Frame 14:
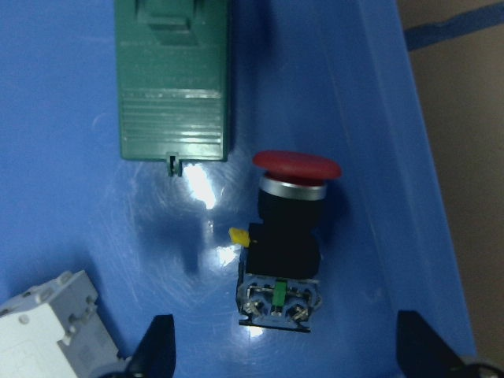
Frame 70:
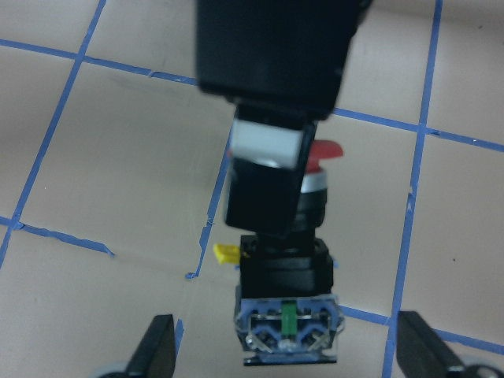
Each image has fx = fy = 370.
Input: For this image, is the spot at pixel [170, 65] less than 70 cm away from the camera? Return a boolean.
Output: True
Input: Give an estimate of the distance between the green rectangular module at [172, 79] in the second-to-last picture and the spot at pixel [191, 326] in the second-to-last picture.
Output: 12.3 cm
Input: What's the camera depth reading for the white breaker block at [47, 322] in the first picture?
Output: 14.9 cm
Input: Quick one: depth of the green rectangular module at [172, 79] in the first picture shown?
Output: 13.1 cm
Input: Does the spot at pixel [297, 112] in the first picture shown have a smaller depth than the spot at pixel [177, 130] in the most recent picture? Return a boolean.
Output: True
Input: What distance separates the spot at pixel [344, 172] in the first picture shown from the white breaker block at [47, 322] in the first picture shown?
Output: 14.2 cm
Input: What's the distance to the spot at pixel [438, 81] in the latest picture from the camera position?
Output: 52.4 cm
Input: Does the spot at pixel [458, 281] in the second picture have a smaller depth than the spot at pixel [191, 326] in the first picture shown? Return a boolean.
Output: False
